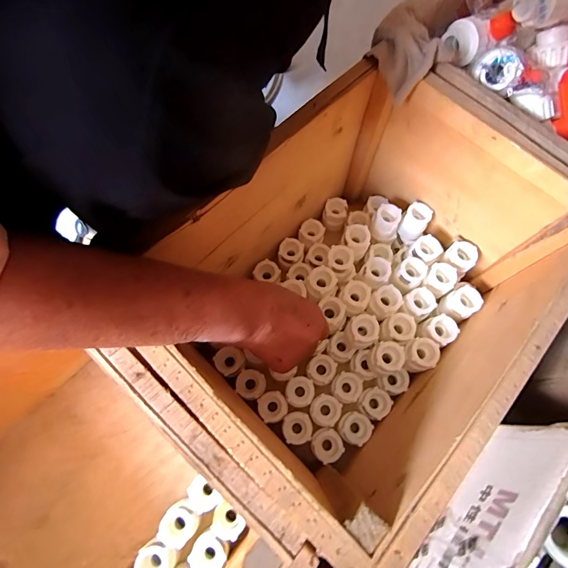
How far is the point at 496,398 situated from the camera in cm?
27.2

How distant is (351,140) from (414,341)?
0.275m

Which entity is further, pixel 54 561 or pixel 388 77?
pixel 54 561

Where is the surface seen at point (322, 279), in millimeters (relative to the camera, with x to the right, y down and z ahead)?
(53, -7, 491)

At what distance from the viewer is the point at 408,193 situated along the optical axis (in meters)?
0.529

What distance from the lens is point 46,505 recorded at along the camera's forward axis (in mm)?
475

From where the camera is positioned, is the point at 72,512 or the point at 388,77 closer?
the point at 388,77

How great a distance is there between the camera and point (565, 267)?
33.2 cm

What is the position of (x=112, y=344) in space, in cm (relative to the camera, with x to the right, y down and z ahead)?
(-10.9, 3.8, 23.8)

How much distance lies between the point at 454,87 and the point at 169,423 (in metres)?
0.429

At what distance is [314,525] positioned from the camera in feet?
0.801

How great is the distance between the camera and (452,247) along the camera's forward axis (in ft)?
1.643

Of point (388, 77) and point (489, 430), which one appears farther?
point (388, 77)

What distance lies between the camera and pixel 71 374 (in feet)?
1.667

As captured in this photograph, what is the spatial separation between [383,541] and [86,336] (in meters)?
0.232

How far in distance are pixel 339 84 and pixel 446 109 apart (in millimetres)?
124

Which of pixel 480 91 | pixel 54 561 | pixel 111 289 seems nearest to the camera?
pixel 111 289

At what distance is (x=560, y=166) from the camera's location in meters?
0.350

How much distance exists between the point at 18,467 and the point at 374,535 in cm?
46.8

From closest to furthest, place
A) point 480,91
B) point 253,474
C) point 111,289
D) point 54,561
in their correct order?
point 111,289
point 253,474
point 480,91
point 54,561

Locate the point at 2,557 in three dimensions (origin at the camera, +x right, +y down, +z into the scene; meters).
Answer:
(-0.338, 0.328, 0.463)

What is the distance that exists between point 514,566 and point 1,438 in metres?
0.565

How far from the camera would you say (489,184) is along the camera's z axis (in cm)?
41.7
